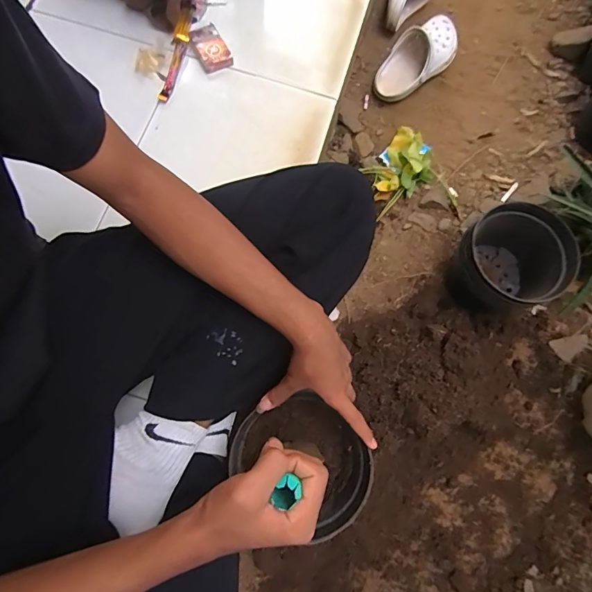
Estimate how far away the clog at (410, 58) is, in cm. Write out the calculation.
Edges: (373, 87), (456, 29)
Actual size ≈ 24.6 cm
Apparent size = √((456 − 373)² + (87 − 29)²) = 101 px
Focal length ≈ 410 px
Depth = focal length × actual size / apparent size = 410 × 24.6 / 101 = 99.9 cm
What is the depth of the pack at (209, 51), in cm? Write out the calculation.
Edges: (197, 28), (222, 69)
Actual size ≈ 8.9 cm
Apparent size = √((222 − 197)² + (69 − 28)²) = 48 px
Depth = focal length × actual size / apparent size = 410 × 8.9 / 48 = 76.0 cm
